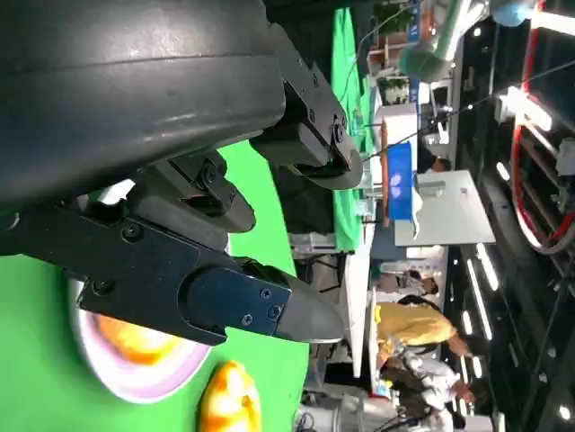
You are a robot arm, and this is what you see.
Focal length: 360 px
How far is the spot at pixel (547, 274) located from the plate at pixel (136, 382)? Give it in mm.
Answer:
5481
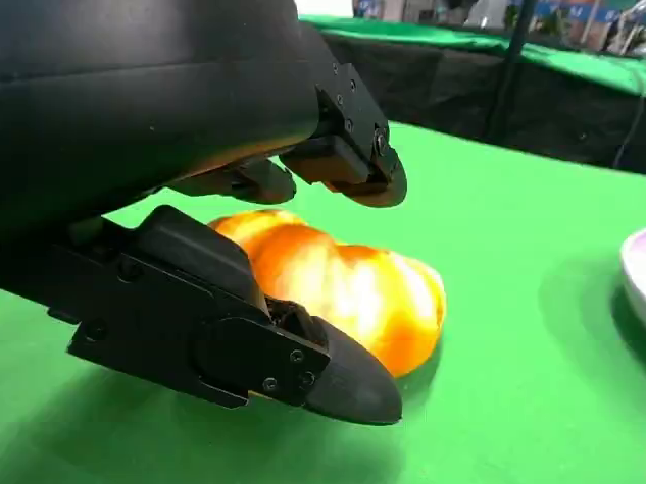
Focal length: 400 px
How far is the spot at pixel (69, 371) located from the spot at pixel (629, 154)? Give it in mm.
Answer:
902
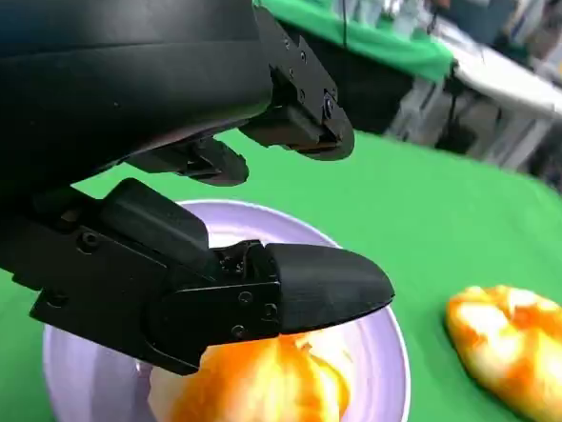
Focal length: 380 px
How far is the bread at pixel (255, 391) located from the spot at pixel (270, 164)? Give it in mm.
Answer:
276
